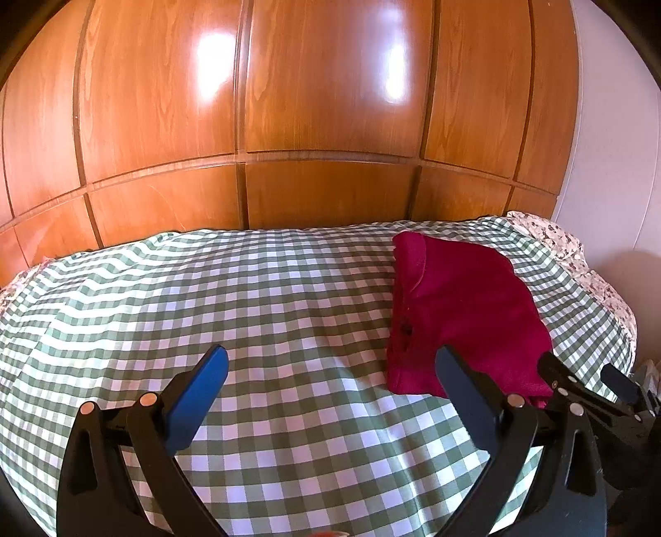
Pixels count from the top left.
1. Which one's further back, the spot at pixel (x=237, y=300) or the wood-panelled wall located at (x=322, y=124)? Return JSON.
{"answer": "wood-panelled wall located at (x=322, y=124)"}
2. What depth would a depth sensor at the camera report for the bedspread located at (x=207, y=298)? Measure in cm. Return JSON.
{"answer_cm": 30.2}
3. Which is at a greater distance from the camera, the spot at pixel (x=476, y=95) or the spot at pixel (x=355, y=417)? Return JSON.
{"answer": "spot at pixel (x=476, y=95)"}
4. Compare the depth of the spot at pixel (x=432, y=98) and the spot at pixel (x=164, y=128); which is closer to the camera? Return JSON.
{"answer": "spot at pixel (x=164, y=128)"}
